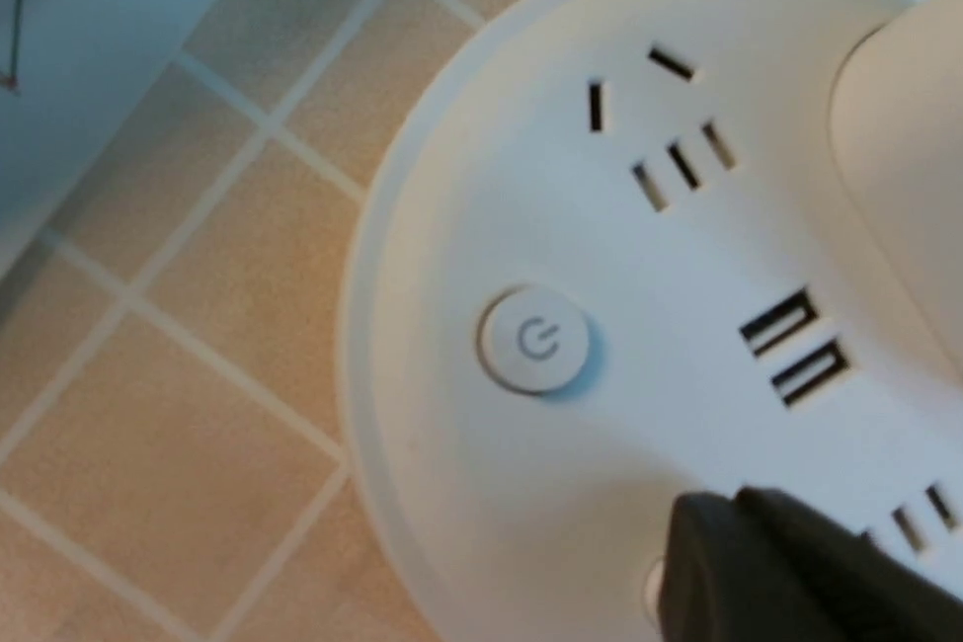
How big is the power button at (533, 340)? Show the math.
Actual size ≈ 1.5 cm
Opposite edges: (479, 340), (590, 340)
Size in pixels = 590 − 479 = 111 px
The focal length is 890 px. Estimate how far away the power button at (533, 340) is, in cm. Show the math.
Depth = focal length × actual size / size in pixels = 890 × 1.5 / 111 = 12.0 cm
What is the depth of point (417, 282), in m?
0.121
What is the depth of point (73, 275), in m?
0.143
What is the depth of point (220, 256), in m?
0.146
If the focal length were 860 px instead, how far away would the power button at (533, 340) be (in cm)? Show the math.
Depth = focal length × actual size / size in pixels = 860 × 1.5 / 111 = 11.6 cm
